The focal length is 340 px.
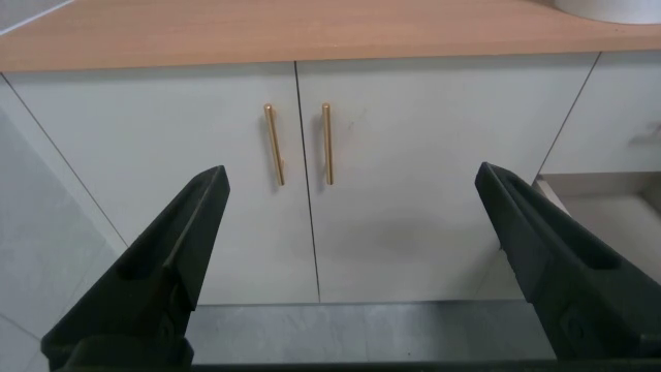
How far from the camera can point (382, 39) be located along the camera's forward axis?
407mm

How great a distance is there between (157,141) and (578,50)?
58.3 centimetres

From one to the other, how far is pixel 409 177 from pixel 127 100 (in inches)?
17.25

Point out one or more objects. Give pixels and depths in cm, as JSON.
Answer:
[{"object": "cupboard doors", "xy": [413, 227], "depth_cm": 66.2}]

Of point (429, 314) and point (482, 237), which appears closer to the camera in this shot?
point (482, 237)

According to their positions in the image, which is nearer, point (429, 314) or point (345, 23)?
point (345, 23)

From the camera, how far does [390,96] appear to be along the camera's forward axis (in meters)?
0.460

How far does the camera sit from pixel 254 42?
40.5 cm

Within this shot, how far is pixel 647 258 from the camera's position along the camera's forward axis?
0.651m

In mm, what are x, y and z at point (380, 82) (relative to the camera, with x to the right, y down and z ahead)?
(69, -141, 444)

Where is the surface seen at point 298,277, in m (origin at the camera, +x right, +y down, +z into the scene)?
(-0.069, 0.205, 0.773)

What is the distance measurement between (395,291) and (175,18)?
72.8cm

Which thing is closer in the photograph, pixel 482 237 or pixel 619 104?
pixel 619 104

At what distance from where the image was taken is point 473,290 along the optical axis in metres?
0.848

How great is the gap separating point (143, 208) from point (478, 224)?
0.637 metres

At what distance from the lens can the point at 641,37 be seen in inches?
16.13

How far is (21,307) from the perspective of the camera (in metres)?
0.501

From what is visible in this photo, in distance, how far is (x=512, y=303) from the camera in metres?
0.962
